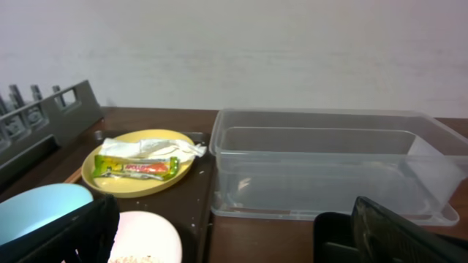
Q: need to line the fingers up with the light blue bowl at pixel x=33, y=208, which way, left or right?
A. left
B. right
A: A
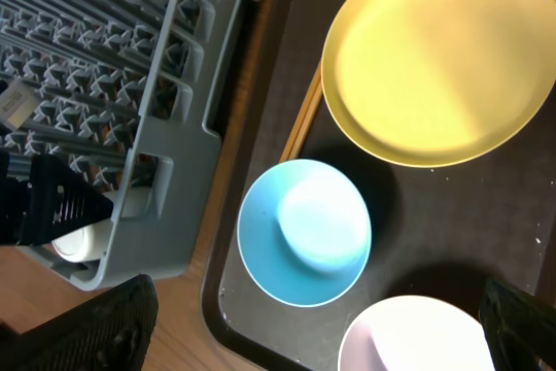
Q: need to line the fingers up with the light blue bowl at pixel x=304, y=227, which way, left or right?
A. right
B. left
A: B
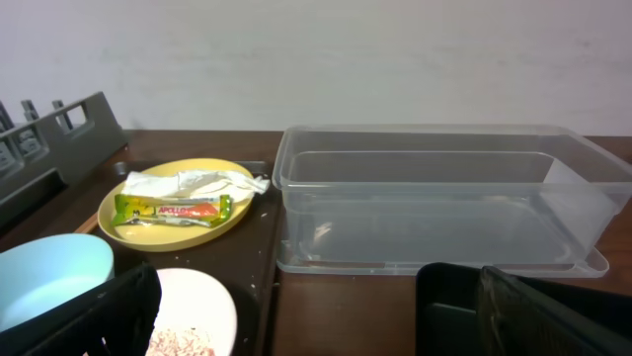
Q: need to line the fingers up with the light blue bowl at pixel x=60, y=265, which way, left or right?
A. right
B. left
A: B
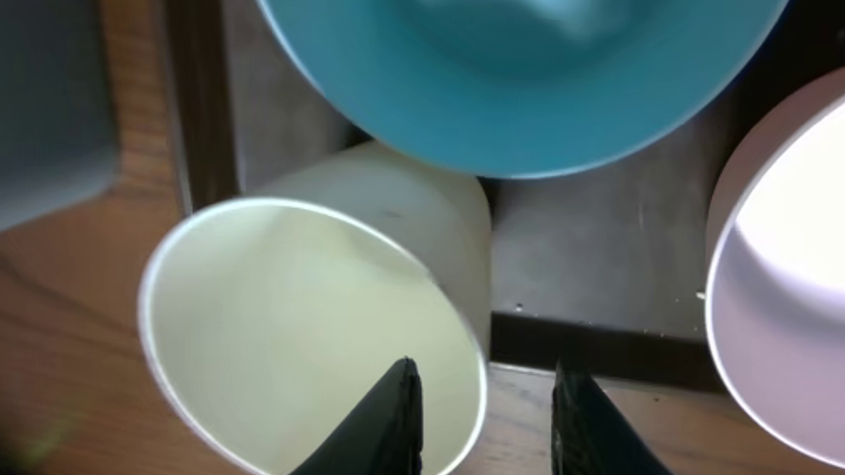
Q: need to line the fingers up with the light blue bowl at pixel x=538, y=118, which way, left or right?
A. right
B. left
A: A
